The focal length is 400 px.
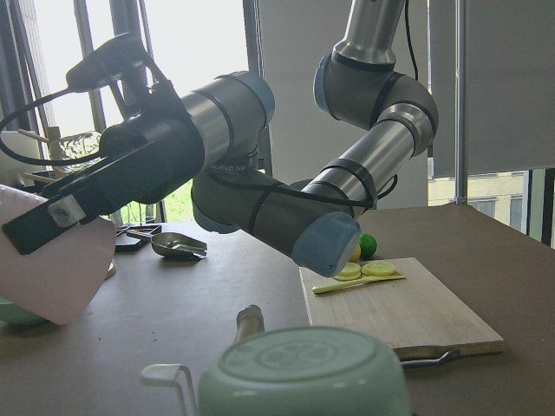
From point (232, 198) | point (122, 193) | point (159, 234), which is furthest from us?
point (159, 234)

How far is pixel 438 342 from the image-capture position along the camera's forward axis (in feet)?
1.730

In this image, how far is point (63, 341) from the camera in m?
0.635

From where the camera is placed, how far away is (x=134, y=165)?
34.8 cm

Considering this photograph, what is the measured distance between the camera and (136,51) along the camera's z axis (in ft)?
1.188

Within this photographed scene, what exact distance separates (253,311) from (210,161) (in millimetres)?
184

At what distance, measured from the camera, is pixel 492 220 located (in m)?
1.108

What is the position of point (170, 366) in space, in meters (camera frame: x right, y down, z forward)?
(-0.070, 0.102, 0.264)

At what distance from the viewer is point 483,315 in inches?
24.05

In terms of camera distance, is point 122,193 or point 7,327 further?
point 7,327

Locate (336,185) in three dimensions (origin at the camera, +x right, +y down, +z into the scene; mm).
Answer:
(69, -30, 471)

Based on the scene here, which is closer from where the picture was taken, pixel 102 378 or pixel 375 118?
pixel 102 378

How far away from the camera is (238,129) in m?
0.433

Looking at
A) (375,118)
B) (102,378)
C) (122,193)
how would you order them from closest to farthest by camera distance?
(122,193), (102,378), (375,118)

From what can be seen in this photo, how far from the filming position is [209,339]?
0.607m

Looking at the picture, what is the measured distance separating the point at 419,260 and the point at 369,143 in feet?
1.388

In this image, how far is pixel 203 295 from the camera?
766 millimetres

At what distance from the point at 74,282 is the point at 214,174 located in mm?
199

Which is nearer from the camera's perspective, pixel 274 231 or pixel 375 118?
pixel 274 231

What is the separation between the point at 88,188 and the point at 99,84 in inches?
4.15

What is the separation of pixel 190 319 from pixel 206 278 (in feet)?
0.604

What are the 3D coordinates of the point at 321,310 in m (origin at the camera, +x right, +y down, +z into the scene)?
(0.070, 0.162, 0.652)

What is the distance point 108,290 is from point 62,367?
286 millimetres
